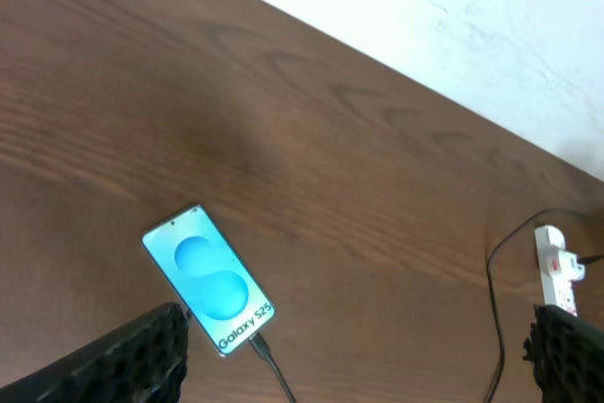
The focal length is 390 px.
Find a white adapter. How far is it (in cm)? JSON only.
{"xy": [563, 272], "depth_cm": 65.2}
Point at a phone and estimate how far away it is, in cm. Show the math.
Location: (193, 254)
Endpoints: (167, 218), (251, 336)
Size in the image = √((251 − 167)² + (336 − 218)²) = 145 px
Actual size ≈ 14.7 cm
Depth = focal length × actual size ÷ size in the image = 390 × 14.7 ÷ 145 = 39.5 cm
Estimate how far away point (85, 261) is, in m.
0.346
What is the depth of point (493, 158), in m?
0.746
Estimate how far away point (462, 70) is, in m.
0.669
